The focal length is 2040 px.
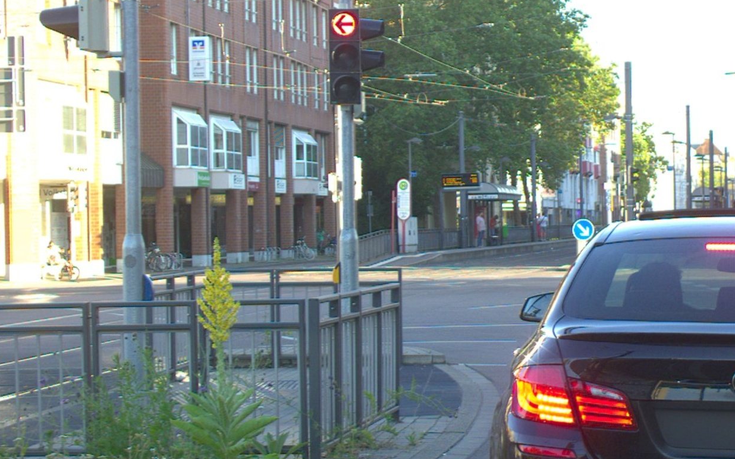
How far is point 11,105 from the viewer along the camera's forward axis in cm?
6257

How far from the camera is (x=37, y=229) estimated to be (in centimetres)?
6602

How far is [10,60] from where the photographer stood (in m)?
65.5

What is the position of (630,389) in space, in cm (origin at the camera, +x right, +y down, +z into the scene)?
(86, 52, 666)

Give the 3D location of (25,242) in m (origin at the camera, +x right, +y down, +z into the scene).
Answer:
(-12.07, 0.45, 72.39)

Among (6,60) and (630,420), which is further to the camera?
(6,60)

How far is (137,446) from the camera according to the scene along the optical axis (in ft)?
34.2

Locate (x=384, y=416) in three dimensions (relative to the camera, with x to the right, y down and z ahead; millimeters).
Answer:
(107, 1160, 12713)

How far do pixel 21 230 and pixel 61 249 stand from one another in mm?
6326

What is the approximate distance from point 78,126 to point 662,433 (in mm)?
61837

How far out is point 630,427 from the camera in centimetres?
668

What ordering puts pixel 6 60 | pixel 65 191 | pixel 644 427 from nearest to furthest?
1. pixel 644 427
2. pixel 6 60
3. pixel 65 191

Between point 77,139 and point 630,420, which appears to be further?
point 77,139

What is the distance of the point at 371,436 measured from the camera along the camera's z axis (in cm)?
1188

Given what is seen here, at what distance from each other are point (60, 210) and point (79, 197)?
7436 mm

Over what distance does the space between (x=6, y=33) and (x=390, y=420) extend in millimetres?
55047

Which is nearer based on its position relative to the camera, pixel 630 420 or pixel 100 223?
pixel 630 420

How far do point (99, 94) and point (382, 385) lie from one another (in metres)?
59.0

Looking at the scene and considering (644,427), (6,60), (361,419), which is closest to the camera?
(644,427)

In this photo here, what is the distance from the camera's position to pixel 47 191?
66185mm

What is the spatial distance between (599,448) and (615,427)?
0.10 m

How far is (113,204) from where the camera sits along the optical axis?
239 feet

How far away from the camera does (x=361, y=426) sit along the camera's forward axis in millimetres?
12211
